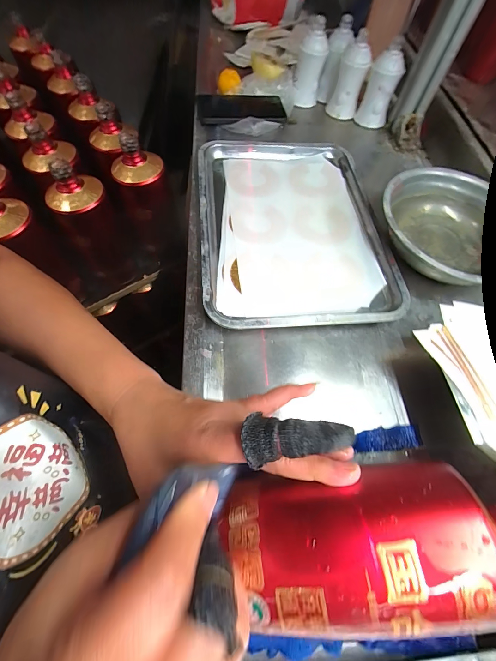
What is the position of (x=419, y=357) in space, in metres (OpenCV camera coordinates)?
(0.232, 0.037, 0.379)

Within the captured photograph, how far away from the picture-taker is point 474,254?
1.347 feet

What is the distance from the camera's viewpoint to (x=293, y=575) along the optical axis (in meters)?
0.144

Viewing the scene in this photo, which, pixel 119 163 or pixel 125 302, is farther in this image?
pixel 125 302

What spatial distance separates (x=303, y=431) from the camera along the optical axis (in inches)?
5.82

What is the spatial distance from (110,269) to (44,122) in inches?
10.16

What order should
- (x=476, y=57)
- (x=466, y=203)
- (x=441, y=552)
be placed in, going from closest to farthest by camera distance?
1. (x=441, y=552)
2. (x=466, y=203)
3. (x=476, y=57)

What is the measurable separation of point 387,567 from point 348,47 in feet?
2.467

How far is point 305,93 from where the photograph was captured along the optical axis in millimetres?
564

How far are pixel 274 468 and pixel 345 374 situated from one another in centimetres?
17.9

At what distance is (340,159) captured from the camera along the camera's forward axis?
47.9 cm

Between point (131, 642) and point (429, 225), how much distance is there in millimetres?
531

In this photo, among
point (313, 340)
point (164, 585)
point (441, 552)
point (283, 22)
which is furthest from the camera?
point (283, 22)

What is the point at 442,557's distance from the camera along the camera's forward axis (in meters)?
0.137

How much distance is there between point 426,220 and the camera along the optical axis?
16.96 inches

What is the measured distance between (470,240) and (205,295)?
40.0 cm

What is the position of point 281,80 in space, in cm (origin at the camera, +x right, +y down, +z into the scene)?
(6.5, -48.9, 54.6)

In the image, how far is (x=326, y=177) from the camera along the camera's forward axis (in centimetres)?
46.9

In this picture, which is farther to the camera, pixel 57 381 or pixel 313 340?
pixel 313 340

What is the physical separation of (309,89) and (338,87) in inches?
2.26

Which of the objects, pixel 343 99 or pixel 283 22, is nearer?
pixel 343 99

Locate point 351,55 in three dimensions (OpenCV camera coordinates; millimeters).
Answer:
(187, -500, 507)

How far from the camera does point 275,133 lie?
54.3 cm
